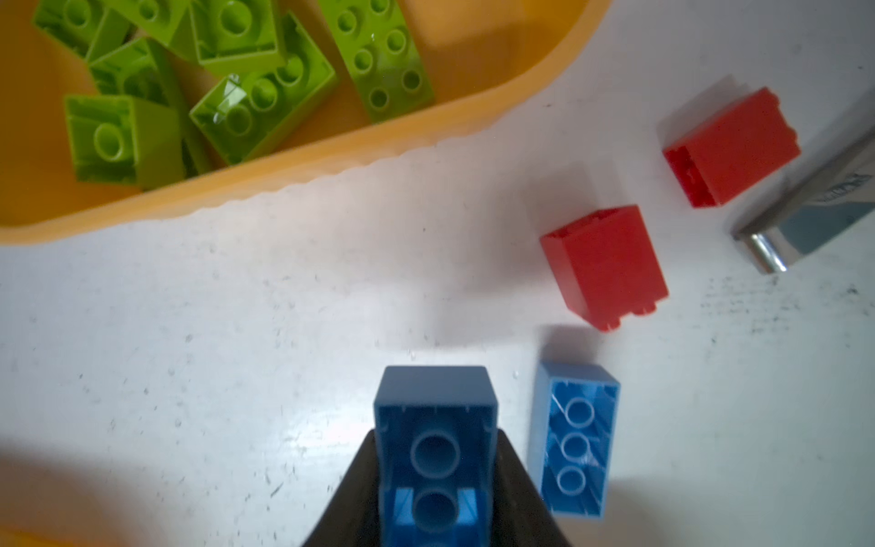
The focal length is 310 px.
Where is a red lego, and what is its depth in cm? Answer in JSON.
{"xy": [736, 149], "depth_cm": 13.2}
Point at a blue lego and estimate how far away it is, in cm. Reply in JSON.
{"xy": [435, 405], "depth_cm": 7.5}
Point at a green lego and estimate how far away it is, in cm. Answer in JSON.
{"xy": [253, 109], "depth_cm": 14.2}
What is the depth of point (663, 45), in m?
0.142
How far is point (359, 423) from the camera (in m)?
0.171
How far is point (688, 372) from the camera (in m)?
0.159
